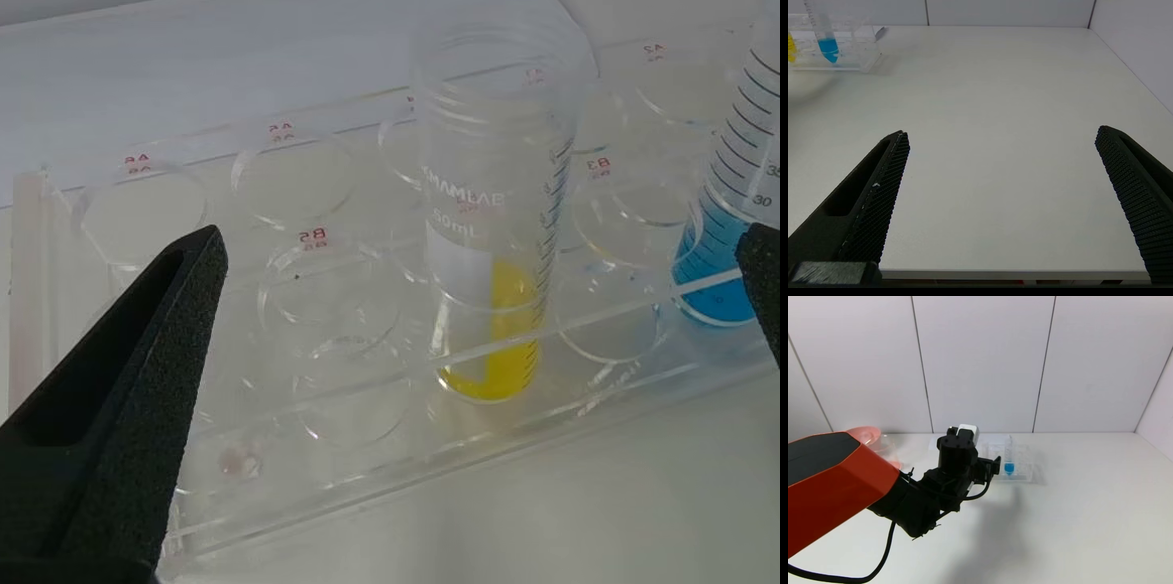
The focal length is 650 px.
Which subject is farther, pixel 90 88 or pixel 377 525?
pixel 90 88

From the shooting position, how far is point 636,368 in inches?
8.32

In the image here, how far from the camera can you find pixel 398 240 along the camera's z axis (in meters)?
0.240

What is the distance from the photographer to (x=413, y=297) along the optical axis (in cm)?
22.6

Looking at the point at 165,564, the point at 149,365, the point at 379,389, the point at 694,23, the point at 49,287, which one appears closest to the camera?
the point at 149,365

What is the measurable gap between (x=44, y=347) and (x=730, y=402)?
0.224 metres

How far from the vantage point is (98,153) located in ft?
0.867

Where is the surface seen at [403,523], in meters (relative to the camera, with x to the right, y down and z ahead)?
(0.005, 0.067, 0.190)

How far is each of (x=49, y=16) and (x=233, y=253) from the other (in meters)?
0.177

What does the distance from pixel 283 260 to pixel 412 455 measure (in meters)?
0.084

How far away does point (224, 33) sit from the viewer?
30.1cm

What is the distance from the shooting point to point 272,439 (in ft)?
0.663

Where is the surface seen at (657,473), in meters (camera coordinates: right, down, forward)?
(0.082, 0.055, 0.195)

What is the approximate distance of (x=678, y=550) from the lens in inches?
7.21

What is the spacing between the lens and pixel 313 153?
26.3cm

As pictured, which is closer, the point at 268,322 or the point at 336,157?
the point at 268,322

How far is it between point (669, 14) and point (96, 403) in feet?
1.054

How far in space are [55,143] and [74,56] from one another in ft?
0.174

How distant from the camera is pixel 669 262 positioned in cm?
23.0

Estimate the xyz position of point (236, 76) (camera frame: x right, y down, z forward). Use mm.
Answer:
(-66, -94, 285)

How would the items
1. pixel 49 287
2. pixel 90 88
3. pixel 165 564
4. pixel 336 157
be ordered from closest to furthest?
pixel 165 564, pixel 49 287, pixel 336 157, pixel 90 88

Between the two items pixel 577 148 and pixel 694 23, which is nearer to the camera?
pixel 577 148

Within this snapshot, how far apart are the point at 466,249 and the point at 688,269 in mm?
83
